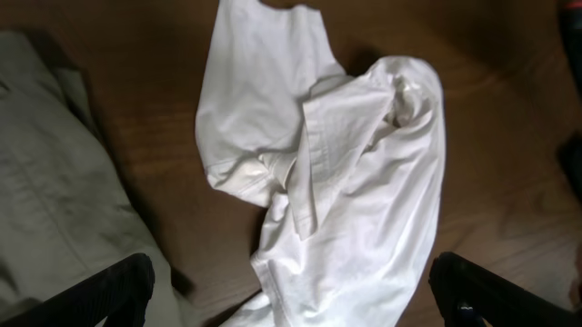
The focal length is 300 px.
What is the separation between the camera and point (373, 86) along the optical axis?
1.093 ft

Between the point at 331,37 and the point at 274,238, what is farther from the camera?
the point at 331,37

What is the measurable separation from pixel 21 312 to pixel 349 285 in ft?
0.906

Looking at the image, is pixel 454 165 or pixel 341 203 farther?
pixel 454 165

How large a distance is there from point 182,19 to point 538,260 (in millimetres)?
605

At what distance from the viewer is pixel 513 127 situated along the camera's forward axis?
1.547ft

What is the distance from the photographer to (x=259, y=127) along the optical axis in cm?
33.7

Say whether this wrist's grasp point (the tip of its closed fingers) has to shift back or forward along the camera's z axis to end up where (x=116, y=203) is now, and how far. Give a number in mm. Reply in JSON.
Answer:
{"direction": "forward", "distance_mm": 143}

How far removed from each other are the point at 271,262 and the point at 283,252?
16mm

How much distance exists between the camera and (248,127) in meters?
0.333

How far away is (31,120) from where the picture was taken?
208 mm

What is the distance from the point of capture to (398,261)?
0.343 meters

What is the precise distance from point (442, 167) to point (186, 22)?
13.24 inches

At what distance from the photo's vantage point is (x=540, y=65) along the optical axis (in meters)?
0.514

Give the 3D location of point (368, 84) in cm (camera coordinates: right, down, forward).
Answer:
(8.5, -8.9, 33.3)

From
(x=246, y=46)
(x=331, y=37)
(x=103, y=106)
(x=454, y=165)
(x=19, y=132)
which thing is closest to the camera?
(x=19, y=132)

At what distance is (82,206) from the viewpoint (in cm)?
21.4

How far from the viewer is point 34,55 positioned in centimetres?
22.9

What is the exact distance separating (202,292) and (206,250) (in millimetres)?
42

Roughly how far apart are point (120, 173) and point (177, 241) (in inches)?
3.43

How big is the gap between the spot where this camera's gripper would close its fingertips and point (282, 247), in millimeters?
210

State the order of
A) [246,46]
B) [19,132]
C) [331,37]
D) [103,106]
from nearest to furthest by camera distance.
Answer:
[19,132]
[103,106]
[246,46]
[331,37]

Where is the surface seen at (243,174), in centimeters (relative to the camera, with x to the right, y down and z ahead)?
(-5.2, 1.2, 30.8)

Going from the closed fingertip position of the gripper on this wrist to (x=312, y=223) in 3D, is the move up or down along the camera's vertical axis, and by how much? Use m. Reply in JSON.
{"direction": "down", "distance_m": 0.028}

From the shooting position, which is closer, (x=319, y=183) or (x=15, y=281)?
(x=15, y=281)

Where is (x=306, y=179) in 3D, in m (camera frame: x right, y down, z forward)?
(0.014, 0.016, 0.309)

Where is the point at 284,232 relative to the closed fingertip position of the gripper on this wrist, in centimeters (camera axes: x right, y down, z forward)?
(-0.8, 3.6, 20.5)
